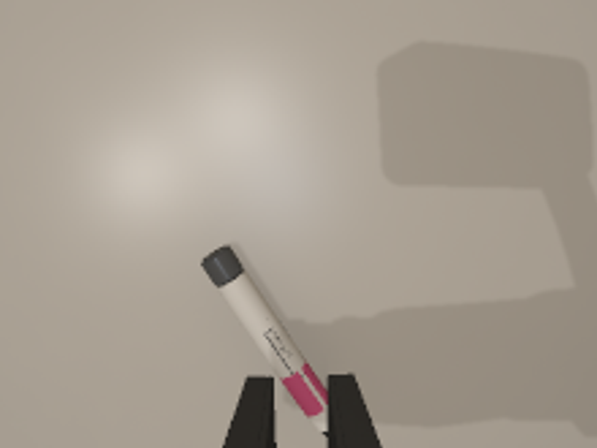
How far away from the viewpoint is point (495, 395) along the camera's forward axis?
0.167 meters

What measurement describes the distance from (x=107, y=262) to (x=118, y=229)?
0.039 feet

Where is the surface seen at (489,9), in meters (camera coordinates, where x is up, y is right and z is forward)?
(0.073, 0.066, 0.146)

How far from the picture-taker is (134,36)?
14.3 centimetres

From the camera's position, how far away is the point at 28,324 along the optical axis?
0.156m

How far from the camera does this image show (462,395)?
0.546 ft

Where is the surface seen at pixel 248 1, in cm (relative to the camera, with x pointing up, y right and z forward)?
(7.1, -1.6, 14.3)

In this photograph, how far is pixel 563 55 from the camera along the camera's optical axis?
14.9cm

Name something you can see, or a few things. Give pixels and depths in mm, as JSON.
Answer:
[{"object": "pen", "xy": [267, 335], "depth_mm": 148}]

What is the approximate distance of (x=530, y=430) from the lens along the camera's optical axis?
0.560 ft

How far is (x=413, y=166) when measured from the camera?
0.502 feet

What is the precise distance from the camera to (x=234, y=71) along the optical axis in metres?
0.146
